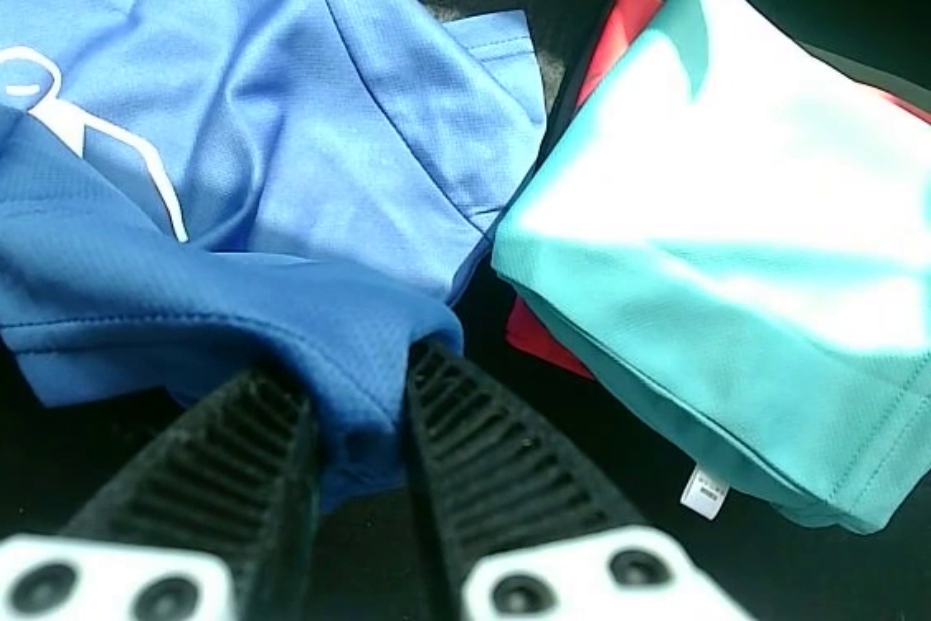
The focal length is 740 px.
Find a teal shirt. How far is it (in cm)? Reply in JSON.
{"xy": [733, 258], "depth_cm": 24.4}
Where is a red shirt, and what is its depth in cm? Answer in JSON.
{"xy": [621, 35], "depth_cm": 27.8}
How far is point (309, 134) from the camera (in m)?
0.284
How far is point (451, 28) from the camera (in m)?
0.304
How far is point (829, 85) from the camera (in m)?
0.267
